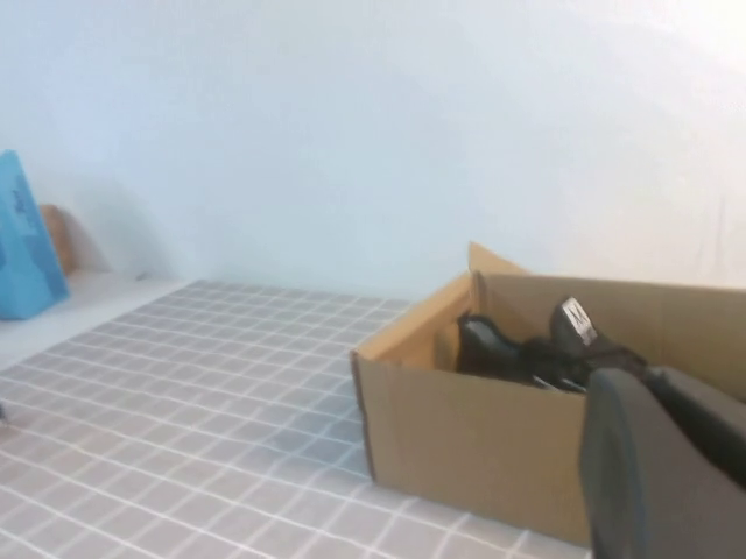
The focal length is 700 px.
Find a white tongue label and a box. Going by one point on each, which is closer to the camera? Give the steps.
White tongue label: at (576, 315), depth ≈ 60.6 cm
Box: at (487, 447), depth ≈ 52.3 cm
Depths: 52.3 < 60.6
Closer to the camera: box
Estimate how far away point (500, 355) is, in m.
0.64
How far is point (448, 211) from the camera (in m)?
0.91
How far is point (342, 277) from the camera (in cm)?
105.3
